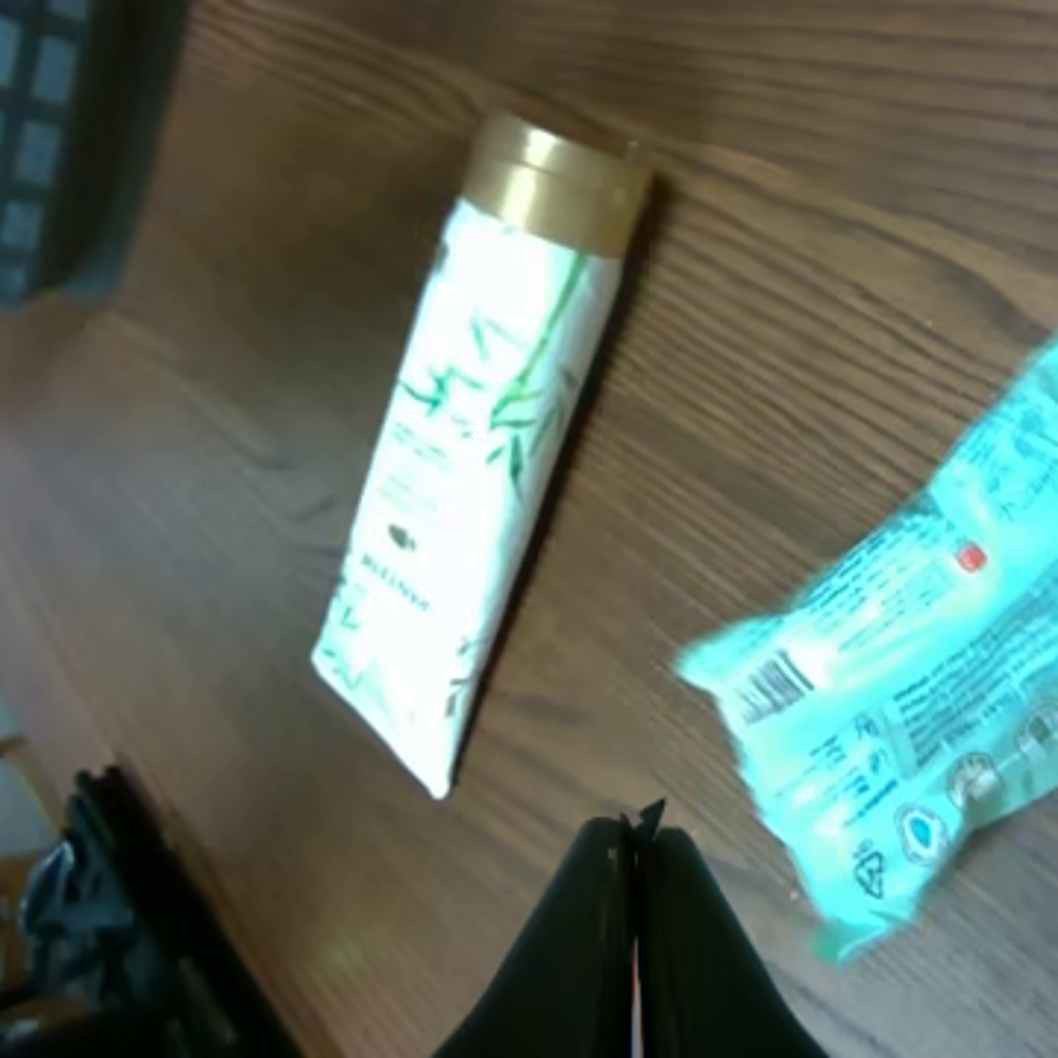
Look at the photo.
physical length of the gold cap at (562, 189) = 45 mm
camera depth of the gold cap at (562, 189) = 241 mm
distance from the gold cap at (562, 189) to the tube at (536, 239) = 14 mm
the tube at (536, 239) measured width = 54 mm
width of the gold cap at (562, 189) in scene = 24 mm
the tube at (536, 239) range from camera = 244 mm
